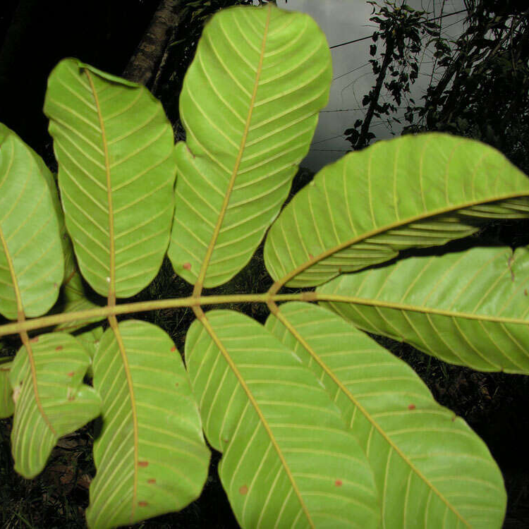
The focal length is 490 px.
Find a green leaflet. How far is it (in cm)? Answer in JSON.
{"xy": [395, 204], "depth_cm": 20.4}
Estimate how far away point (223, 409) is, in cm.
21.1
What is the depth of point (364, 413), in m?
0.21
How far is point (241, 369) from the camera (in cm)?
21.4
